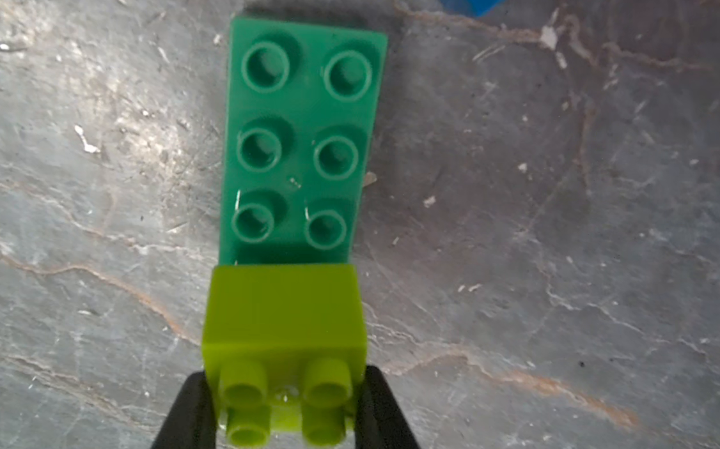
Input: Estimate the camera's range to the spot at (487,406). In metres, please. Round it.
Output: 0.17 m
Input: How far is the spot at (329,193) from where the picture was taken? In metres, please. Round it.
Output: 0.10 m
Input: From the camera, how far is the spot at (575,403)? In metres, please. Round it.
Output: 0.17 m
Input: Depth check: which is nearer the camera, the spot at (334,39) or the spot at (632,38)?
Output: the spot at (334,39)
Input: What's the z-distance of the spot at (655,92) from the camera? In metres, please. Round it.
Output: 0.12 m
